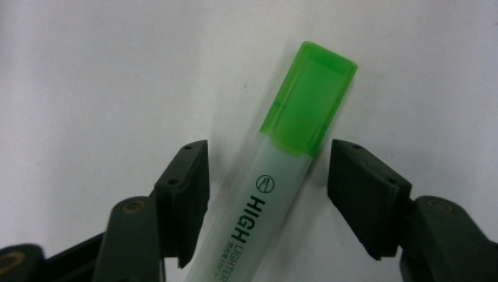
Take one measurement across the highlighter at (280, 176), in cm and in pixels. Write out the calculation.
Real size ≈ 2.1 cm
Opposite edges: (252, 162), (299, 186)
Apparent size = √((299 - 252)² + (186 - 162)²) = 53 px
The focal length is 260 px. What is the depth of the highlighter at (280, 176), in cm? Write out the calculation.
Distance = focal length · real size / apparent size = 260 · 2.1 / 53 = 10.3 cm
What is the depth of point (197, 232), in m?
0.078
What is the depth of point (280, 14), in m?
0.110
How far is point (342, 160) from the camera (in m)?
0.085
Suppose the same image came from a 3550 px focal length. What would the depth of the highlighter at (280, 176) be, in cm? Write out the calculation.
Distance = focal length · real size / apparent size = 3550 · 2.1 / 53 = 140.7 cm
